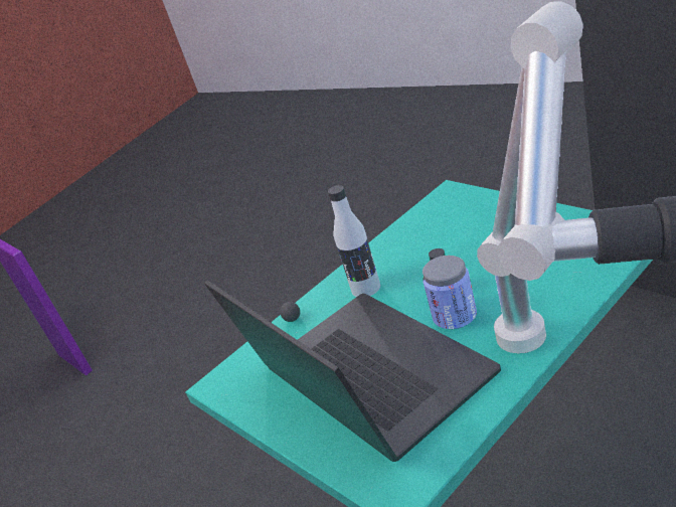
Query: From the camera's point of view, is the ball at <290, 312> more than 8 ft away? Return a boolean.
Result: false
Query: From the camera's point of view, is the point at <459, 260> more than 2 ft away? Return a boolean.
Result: true
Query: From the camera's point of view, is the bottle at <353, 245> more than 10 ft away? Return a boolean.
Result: false
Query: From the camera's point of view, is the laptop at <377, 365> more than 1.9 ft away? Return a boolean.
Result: true
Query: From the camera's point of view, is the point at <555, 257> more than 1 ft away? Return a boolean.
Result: true
